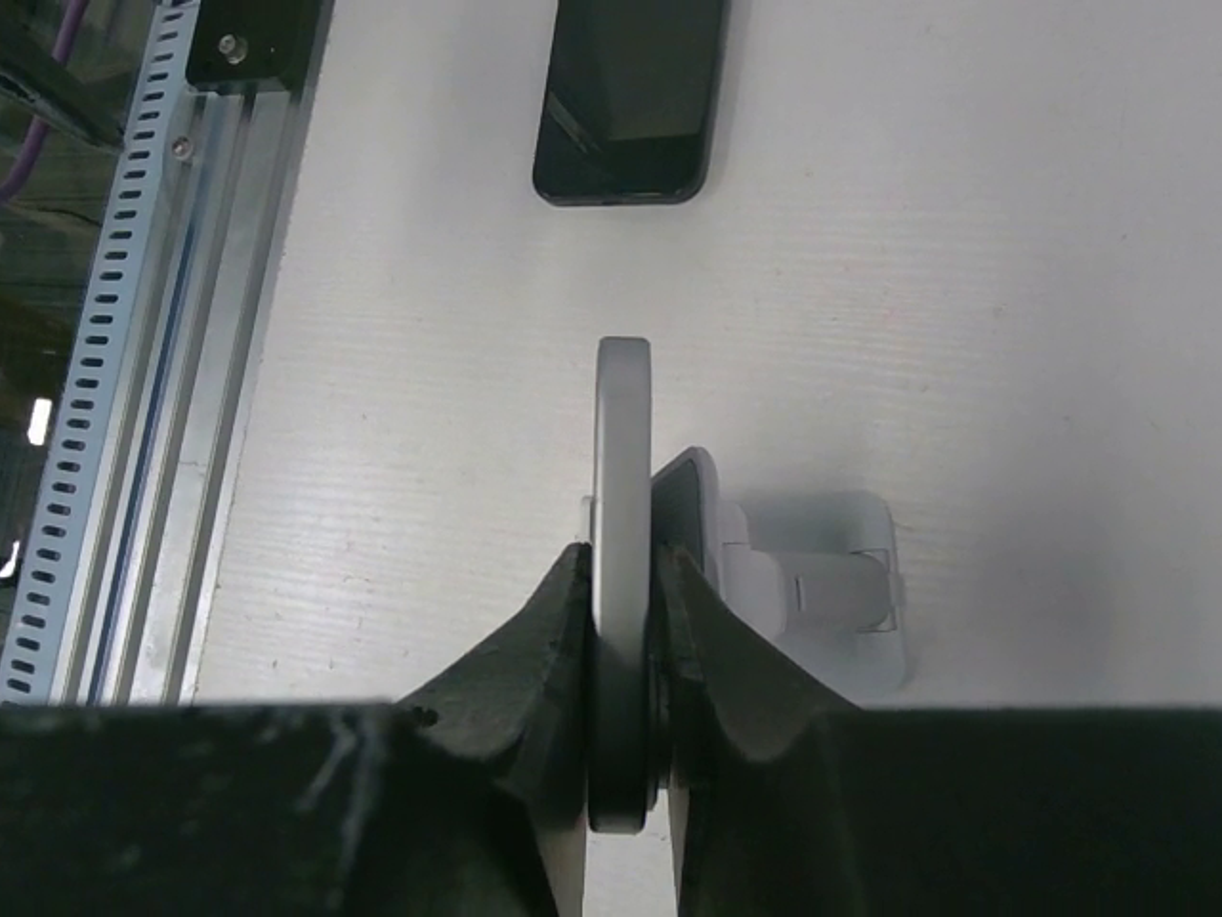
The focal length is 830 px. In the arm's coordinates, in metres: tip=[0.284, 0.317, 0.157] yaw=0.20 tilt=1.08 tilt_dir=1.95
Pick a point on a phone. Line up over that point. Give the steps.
Phone: pixel (623, 461)
Going straight down, the gripper lands at: (771, 585)
Offset right in the image ≈ 0.012 m (as if seen from straight overhead; perspective puts the point's pixel left of the landing spot)
Offset up in the image ≈ 0.012 m
Image right, in the arm's axes = (cos(yaw), sin(yaw)) = (cos(0.20), sin(0.20)) = (0.980, 0.199)
Image up, in the arm's axes = (-sin(yaw), cos(yaw)) = (-0.199, 0.980)
Move = offset right × image right + offset up × image up = 0.012 × (0.980, 0.199) + 0.012 × (-0.199, 0.980) = (0.009, 0.014) m
Target = tip + move = (0.284, 0.317) + (0.009, 0.014) = (0.293, 0.331) m
Distance to move = √(0.009² + 0.014²) = 0.017 m
Lined up before moving (within 0.02 m)? 0.017 < 0.02, so yes
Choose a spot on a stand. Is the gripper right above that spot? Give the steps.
Stand: pixel (821, 595)
Going straight down, the gripper lands at: (771, 585)
Offset right in the image ≈ 0.023 m
Offset up in the image ≈ -0.005 m
Image right, in the arm's axes = (cos(yaw), sin(yaw)) = (cos(0.20), sin(0.20)) = (0.980, 0.199)
Image up, in the arm's axes = (-sin(yaw), cos(yaw)) = (-0.199, 0.980)
Move = offset right × image right + offset up × image up = 0.023 × (0.980, 0.199) + (-0.005) × (-0.199, 0.980) = (0.024, 0.000) m
Target = tip + move = (0.284, 0.317) + (0.024, 0.000) = (0.308, 0.317) m
Distance to move = √(0.024² + 0.000²) = 0.024 m
Lined up (within 0.02 m)? 0.024 ≥ 0.02, so no
